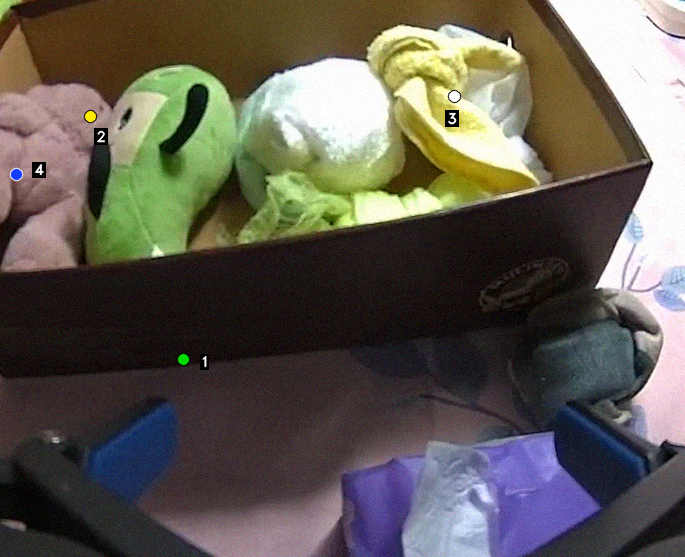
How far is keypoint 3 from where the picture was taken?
~282 mm.
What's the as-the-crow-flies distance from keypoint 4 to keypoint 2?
~68 mm.
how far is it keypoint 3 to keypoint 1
~188 mm.
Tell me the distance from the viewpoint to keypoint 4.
~268 mm.
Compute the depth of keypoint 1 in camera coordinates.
~274 mm.
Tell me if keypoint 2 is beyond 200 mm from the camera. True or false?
True.
